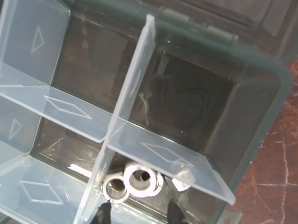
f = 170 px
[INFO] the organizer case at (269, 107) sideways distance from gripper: Right: 7.0 centimetres.
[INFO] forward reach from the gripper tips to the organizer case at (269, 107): 1.8 centimetres.
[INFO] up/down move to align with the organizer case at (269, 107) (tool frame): Up: 5.0 centimetres.
